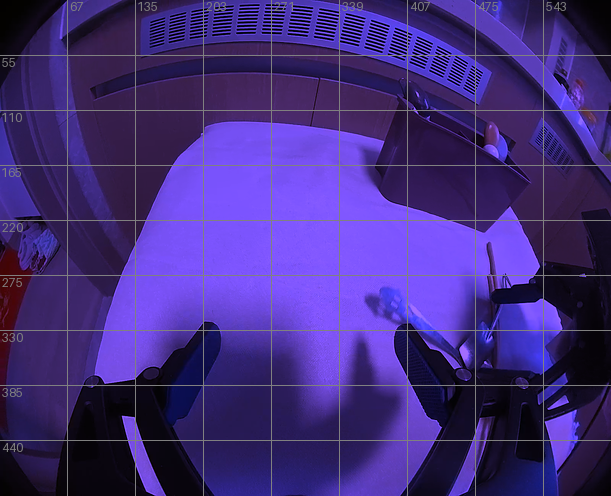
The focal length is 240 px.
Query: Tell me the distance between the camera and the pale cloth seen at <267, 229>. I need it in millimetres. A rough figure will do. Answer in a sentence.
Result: The distance from the camera to the pale cloth seen at <267, 229> is 194 mm.
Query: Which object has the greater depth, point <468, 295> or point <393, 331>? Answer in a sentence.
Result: Of point <468, 295> and point <393, 331>, the one with the larger depth is point <468, 295>.
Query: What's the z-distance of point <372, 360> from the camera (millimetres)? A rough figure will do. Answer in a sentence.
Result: From the viewpoint of this photo, point <372, 360> is 142 mm away.
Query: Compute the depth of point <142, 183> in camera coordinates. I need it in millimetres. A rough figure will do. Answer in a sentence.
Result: From the lens, point <142, 183> is about 408 mm away.
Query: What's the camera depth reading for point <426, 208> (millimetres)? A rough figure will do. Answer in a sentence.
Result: From the viewpoint of this photo, point <426, 208> is 244 mm away.
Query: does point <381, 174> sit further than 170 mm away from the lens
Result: yes
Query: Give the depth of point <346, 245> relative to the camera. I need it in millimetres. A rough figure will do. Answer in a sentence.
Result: The estimated depth of point <346, 245> from the camera is 197 mm.
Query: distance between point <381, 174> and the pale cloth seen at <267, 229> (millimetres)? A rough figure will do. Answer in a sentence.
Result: Measured in 3D, the distance from point <381, 174> to the pale cloth seen at <267, 229> is 164 mm.
